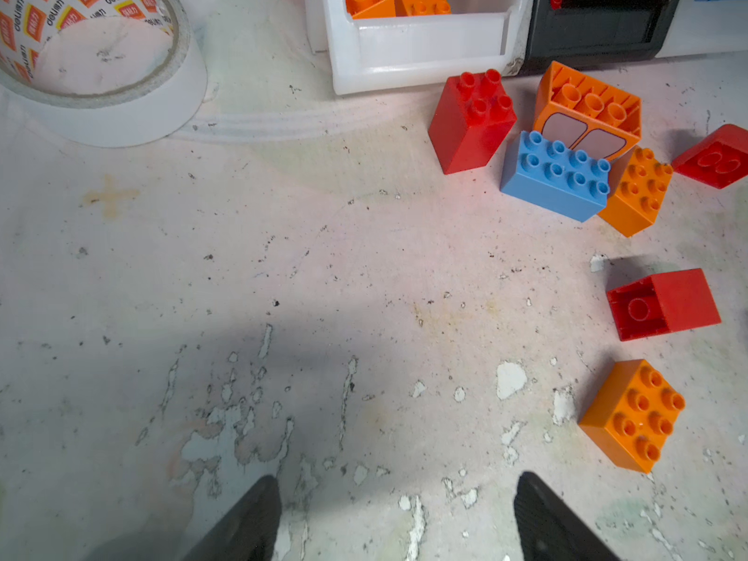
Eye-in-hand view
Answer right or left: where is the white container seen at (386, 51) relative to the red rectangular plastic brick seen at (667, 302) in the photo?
left
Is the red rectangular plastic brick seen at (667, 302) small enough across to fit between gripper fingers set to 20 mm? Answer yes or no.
no
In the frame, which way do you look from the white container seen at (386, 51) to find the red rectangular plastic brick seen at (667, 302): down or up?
down
